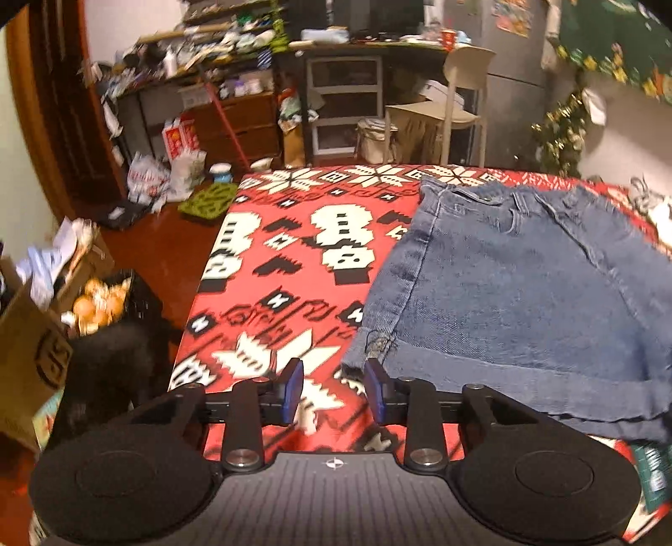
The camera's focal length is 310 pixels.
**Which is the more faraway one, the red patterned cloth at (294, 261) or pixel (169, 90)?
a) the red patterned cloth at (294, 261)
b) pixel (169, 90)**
b

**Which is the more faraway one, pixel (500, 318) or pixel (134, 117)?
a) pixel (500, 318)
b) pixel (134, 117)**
b

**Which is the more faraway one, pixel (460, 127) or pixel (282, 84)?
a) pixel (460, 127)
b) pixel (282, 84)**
b

